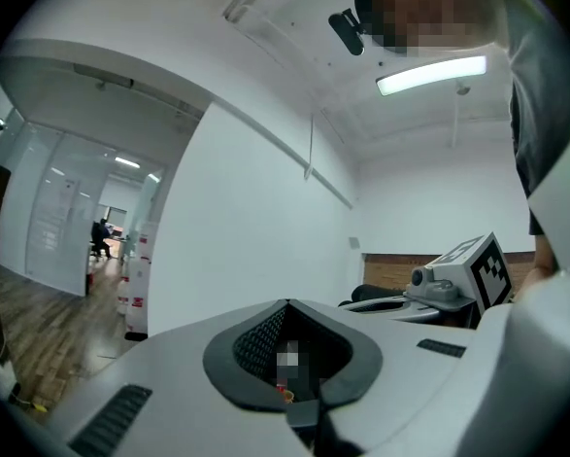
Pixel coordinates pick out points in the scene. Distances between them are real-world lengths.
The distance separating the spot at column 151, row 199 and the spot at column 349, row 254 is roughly 3.38 meters.
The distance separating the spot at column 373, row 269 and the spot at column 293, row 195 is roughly 1.99 meters.
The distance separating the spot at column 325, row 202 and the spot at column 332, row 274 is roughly 0.96 meters.
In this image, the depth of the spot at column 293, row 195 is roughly 1.35 meters.
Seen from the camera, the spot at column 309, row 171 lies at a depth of 1.49 meters.
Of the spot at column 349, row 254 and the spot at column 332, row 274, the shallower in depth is the spot at column 332, row 274.
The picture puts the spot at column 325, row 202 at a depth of 1.79 meters.
